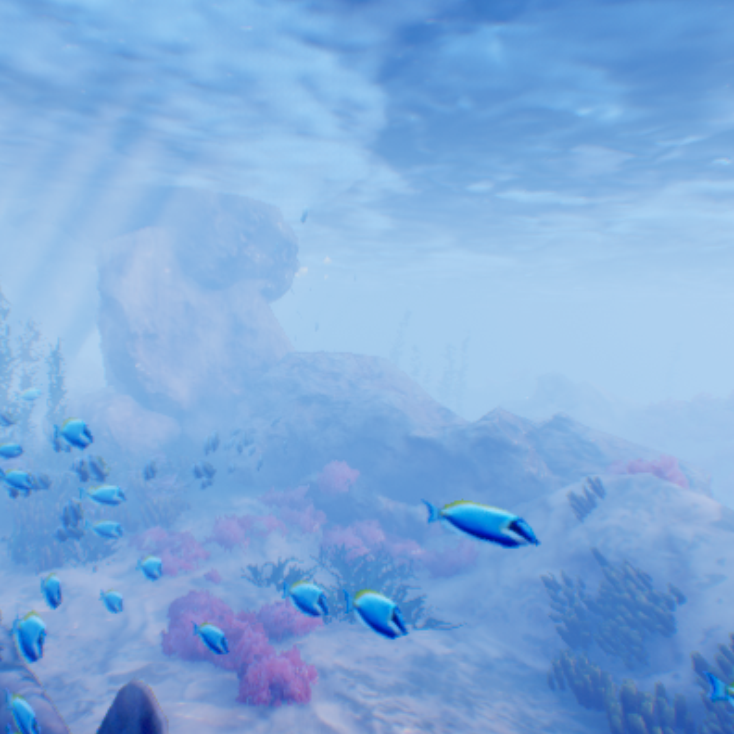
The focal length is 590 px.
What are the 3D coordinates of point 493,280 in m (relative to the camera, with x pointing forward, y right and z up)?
(61.26, 12.14, 8.35)

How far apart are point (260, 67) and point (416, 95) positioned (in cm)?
422

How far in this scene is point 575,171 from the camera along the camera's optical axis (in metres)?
23.0

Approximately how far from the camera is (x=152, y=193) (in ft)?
90.3

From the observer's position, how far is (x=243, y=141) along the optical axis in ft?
67.2

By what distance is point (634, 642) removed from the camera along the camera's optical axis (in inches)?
434

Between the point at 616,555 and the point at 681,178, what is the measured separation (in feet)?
53.4

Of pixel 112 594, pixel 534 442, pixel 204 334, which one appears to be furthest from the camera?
pixel 204 334

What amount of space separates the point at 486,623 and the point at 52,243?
103ft

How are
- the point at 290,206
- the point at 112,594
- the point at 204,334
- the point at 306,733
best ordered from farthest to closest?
1. the point at 290,206
2. the point at 204,334
3. the point at 112,594
4. the point at 306,733

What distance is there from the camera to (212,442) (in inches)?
574

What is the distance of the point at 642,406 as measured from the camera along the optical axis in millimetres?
36365

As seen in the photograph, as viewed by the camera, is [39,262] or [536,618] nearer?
[536,618]

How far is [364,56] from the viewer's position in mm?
14243

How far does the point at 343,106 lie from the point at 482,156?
6.30 m

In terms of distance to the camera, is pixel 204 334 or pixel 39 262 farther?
pixel 39 262

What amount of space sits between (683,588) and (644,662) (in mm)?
1695

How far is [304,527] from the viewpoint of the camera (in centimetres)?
1703

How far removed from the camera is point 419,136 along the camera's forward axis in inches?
771

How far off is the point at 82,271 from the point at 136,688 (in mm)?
37478

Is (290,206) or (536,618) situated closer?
(536,618)

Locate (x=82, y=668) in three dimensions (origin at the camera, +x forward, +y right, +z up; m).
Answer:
(9.60, -4.99, -5.27)

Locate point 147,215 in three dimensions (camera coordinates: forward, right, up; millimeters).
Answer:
(27552, -10562, 7118)
